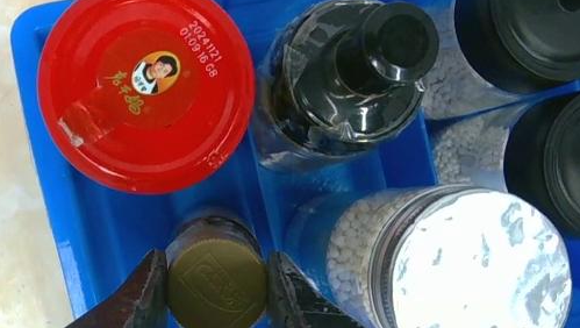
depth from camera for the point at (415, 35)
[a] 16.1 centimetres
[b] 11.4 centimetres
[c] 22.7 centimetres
a
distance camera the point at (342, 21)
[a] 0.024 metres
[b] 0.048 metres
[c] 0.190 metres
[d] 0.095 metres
c
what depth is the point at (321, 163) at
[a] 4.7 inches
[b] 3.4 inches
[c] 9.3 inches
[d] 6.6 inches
c
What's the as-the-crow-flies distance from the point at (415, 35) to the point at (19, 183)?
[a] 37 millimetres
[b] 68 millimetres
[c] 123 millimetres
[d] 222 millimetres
d
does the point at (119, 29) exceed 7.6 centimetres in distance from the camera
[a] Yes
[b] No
a
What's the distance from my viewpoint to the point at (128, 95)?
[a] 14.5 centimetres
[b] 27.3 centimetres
a
